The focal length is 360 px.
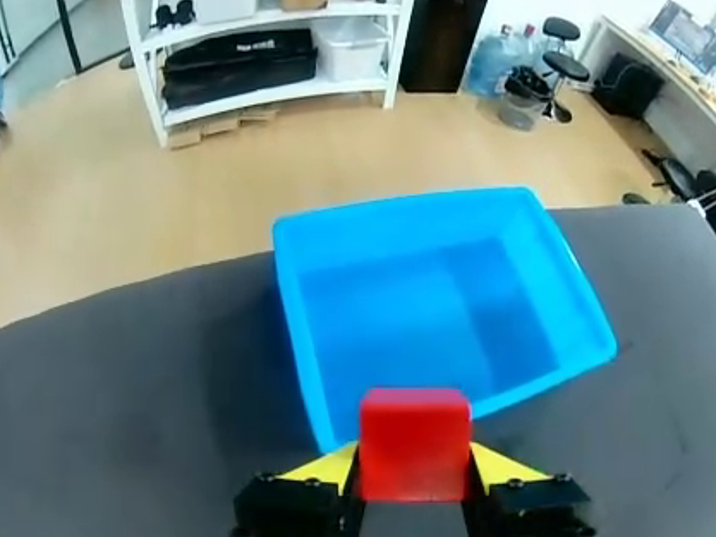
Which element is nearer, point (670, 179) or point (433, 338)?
point (433, 338)

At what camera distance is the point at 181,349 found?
0.906ft

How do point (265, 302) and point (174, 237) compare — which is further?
point (174, 237)

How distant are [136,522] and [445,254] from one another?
1.170ft

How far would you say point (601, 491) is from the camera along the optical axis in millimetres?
216

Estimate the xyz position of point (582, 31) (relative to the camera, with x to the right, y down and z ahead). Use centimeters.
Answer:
(138.5, -166.5, 168.5)

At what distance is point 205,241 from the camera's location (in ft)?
3.953

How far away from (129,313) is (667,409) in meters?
0.551

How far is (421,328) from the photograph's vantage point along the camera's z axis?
29.1cm

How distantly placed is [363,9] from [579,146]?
139.7 centimetres

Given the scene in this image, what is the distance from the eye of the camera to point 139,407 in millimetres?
245

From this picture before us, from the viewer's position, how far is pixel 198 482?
21.9 centimetres

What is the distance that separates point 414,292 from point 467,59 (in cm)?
182.4

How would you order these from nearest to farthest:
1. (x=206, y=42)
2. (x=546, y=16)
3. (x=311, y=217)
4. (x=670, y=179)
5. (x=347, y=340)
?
(x=311, y=217) < (x=347, y=340) < (x=670, y=179) < (x=206, y=42) < (x=546, y=16)

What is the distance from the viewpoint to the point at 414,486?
8.8 centimetres

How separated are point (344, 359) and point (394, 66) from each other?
1.591 m

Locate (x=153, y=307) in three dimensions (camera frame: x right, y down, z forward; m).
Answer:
(-0.190, 0.030, 0.295)

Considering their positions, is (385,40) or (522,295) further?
(385,40)

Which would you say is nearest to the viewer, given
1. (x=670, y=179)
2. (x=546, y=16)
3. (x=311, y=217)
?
(x=311, y=217)

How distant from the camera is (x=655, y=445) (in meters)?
0.235

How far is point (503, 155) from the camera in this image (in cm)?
156.6

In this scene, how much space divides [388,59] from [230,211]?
0.971 meters

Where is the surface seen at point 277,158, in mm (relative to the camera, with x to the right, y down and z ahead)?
(-342, -458, 1435)
